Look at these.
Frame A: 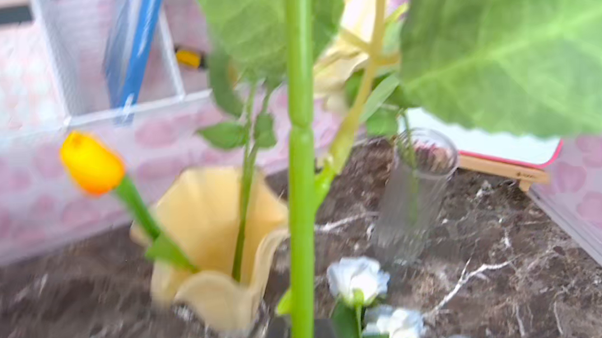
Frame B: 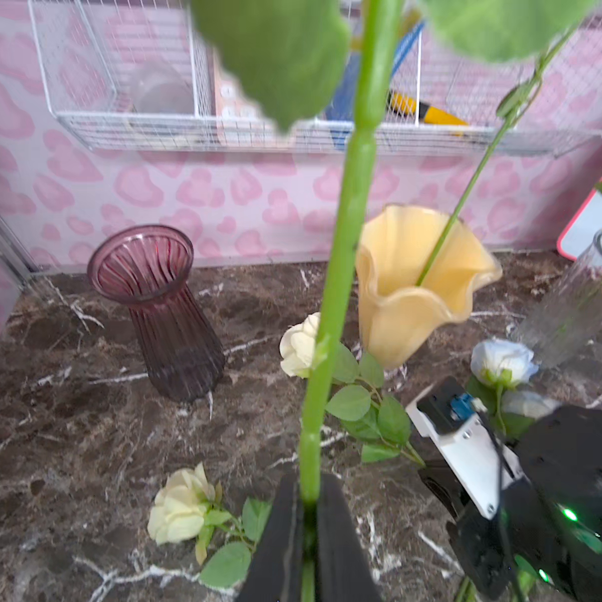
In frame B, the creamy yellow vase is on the right.
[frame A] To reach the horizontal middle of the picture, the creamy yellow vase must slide right.
